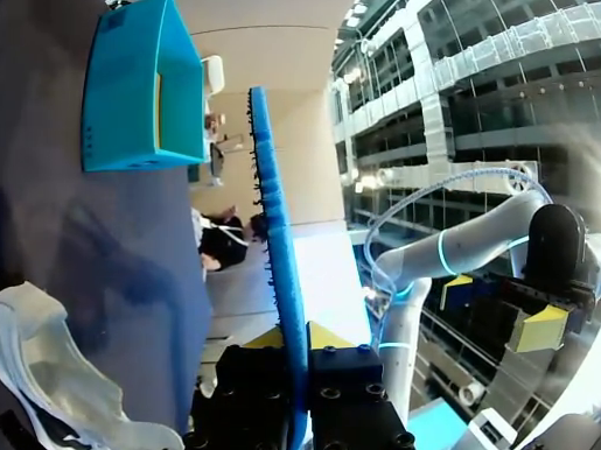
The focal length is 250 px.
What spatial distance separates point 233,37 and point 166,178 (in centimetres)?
190.8

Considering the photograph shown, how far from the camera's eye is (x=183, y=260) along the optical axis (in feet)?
2.542

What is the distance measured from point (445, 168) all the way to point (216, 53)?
4.105m

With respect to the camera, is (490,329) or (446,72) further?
(490,329)

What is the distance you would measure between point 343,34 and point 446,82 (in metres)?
3.305

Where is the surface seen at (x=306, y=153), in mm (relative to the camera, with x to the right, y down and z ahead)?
(60, -741, 2479)

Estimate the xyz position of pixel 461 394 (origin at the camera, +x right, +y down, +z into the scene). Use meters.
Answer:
(3.591, 3.781, 3.633)

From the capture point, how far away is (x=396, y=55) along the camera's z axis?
4.378 meters

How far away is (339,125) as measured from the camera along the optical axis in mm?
6645

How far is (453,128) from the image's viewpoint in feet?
12.617

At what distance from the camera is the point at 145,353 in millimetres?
384

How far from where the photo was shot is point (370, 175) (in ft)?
21.107

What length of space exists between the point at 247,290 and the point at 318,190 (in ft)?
3.981

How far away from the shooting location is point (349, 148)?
6677 mm

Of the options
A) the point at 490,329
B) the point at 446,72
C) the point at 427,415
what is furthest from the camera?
the point at 490,329

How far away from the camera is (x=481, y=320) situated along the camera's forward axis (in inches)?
149.64

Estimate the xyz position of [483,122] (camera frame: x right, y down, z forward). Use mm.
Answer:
(3203, -1803, 3169)

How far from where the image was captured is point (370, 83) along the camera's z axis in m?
5.432

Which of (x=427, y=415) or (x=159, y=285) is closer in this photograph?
(x=159, y=285)

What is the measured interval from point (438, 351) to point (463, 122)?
16.428 feet

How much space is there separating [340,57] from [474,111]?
4.174m

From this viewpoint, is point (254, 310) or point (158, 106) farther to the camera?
point (254, 310)

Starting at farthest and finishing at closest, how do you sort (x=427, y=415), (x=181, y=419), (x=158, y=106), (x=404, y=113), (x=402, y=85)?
(x=404, y=113) > (x=402, y=85) > (x=427, y=415) > (x=158, y=106) > (x=181, y=419)
